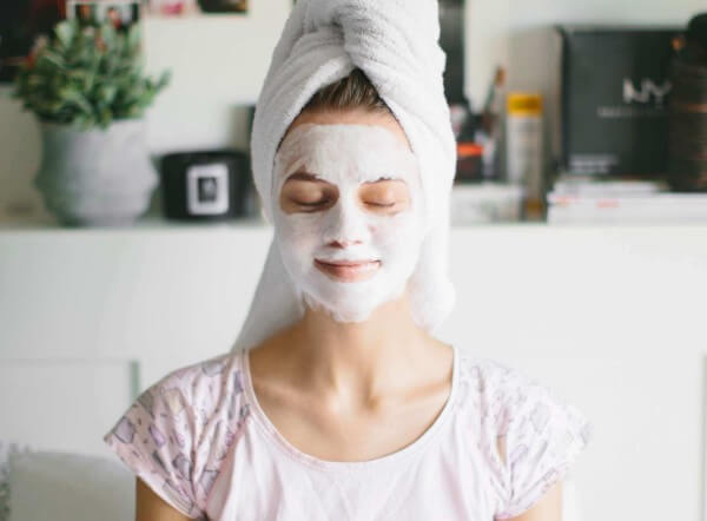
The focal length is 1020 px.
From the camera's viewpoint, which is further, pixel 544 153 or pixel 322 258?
pixel 544 153

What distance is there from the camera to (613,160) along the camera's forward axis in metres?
1.77

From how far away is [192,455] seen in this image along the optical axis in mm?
1181

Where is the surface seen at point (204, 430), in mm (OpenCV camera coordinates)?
(-174, 198, 1188)

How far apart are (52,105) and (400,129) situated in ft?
2.54

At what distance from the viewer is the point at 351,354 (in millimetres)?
1168

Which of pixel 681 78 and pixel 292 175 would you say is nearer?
pixel 292 175

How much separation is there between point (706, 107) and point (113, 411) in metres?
1.11

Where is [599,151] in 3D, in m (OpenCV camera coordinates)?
(0.43, -0.19, 1.77)

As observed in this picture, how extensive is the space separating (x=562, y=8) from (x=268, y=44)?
527 millimetres

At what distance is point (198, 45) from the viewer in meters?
1.81

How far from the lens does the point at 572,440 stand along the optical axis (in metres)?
1.23

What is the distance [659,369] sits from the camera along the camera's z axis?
5.69 feet

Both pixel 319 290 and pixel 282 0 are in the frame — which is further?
pixel 282 0

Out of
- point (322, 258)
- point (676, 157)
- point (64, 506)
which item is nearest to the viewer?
point (322, 258)

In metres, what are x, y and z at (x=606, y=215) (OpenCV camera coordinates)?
(0.42, -0.08, 1.70)

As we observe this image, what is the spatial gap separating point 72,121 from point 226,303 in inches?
15.2

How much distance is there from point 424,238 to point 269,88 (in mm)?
248

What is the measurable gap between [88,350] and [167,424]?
590 mm

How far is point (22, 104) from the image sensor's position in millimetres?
1808

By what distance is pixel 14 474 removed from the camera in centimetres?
145

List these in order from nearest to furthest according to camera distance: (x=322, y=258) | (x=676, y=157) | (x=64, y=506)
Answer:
(x=322, y=258) < (x=64, y=506) < (x=676, y=157)

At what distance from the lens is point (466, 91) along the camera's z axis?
5.98 ft
